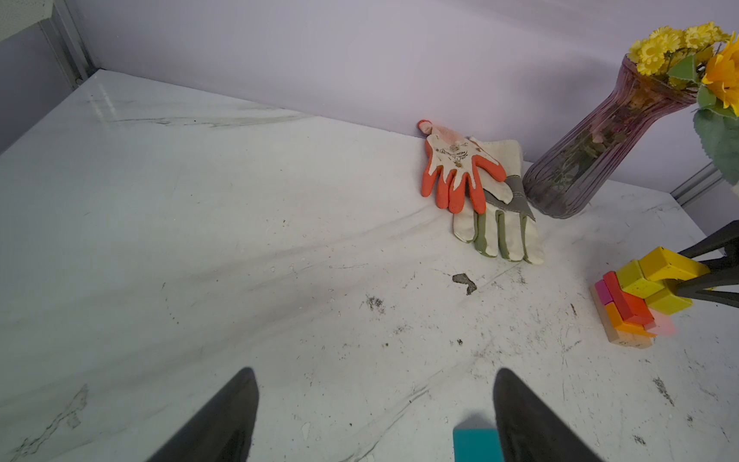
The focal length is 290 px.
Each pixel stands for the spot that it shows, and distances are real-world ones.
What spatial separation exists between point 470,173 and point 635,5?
0.318 m

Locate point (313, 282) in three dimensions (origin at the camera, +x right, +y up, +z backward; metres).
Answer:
(-0.060, -0.050, -0.317)

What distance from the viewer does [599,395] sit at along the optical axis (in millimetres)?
316

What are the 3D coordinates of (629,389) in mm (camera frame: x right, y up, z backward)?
(298, -169, -329)

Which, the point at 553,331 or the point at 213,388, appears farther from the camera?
the point at 553,331

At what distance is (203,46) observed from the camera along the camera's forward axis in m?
0.436

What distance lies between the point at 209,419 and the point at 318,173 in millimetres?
358

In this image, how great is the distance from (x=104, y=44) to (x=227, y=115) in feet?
0.665

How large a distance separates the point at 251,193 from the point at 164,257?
11.2 centimetres

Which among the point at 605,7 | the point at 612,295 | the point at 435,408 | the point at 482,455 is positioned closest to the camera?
the point at 482,455

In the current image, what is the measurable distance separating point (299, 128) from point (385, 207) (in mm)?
189

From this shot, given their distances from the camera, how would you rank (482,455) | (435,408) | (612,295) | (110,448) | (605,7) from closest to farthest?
(110,448) < (482,455) < (435,408) < (612,295) < (605,7)

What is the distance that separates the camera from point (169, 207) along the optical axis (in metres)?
0.329

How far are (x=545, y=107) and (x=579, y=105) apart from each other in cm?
6.2

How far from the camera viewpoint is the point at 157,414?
228 mm

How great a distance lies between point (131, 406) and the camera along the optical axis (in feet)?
0.747

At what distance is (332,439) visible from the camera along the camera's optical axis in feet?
0.795

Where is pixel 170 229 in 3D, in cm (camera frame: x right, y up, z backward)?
(-21.0, 0.3, -31.5)

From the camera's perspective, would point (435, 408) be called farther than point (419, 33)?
No

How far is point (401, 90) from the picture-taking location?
1.596 feet

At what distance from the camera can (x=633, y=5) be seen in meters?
0.394

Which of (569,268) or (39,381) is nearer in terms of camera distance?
(39,381)

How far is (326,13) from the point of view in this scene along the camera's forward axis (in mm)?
405
